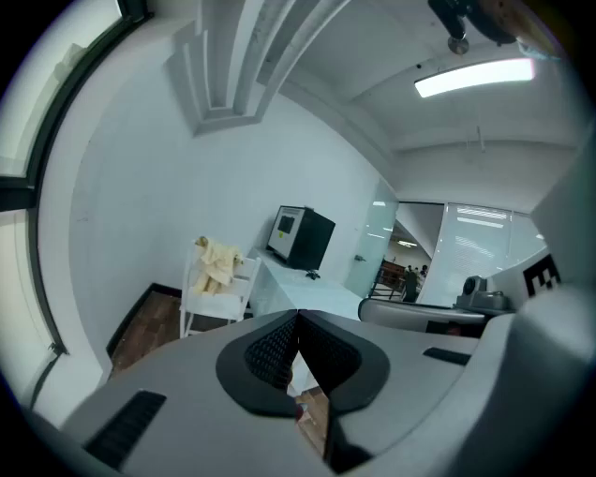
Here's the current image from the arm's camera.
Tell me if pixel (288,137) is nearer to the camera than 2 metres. Yes
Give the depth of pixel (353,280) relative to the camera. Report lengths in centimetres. 213.8 centimetres
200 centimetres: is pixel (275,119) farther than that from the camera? No
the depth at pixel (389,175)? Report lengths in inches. 94.0 inches
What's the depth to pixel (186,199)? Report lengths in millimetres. 1062 millimetres
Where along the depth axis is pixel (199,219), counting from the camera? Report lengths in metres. 1.146 metres
